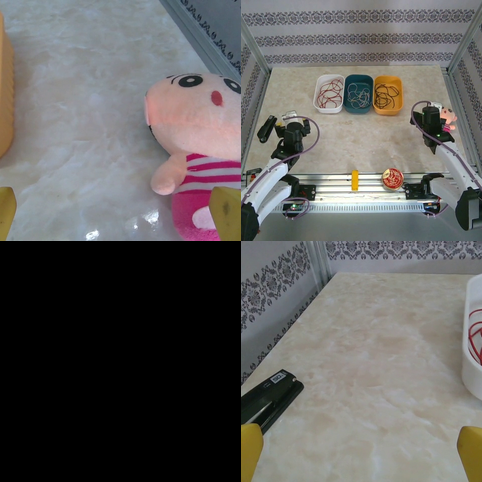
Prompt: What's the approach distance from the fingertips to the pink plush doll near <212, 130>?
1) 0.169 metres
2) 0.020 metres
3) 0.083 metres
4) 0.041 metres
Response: 3)

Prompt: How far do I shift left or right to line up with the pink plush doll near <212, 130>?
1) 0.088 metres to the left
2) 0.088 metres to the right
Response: 2)

